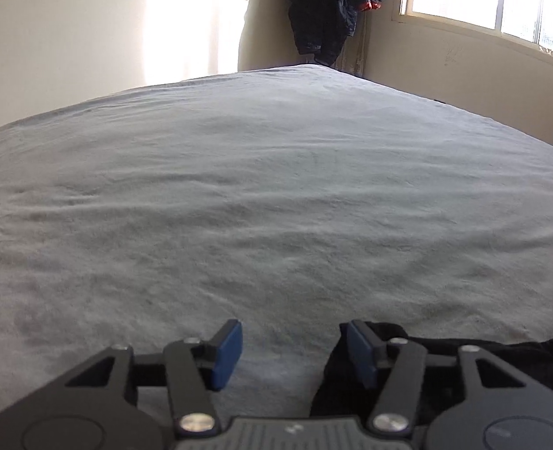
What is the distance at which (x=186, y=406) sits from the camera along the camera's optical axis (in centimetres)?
6.2

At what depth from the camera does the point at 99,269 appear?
0.209 m

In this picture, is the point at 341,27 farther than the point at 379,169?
Yes

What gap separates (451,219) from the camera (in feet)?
0.974

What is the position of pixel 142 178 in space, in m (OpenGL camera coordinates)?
(-0.145, 0.052, -0.335)

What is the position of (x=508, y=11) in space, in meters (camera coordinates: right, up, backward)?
(1.519, 1.487, -1.459)

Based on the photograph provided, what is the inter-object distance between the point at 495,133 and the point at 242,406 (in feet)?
3.113

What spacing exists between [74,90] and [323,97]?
1.094 meters

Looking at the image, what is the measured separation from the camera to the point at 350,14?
176.6cm

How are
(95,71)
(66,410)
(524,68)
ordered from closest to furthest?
(66,410)
(95,71)
(524,68)

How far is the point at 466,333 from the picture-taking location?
6.90 inches

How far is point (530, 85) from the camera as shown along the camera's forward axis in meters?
1.503

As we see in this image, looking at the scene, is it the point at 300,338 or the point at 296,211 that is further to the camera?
the point at 296,211

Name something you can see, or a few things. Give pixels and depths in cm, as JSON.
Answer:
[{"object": "wide bed", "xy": [297, 202], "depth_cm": 30.2}]

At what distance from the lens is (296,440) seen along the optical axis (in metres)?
0.053

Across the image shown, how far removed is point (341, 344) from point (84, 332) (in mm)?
147

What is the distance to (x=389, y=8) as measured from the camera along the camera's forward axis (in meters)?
1.877

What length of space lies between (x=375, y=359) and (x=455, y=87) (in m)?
2.313
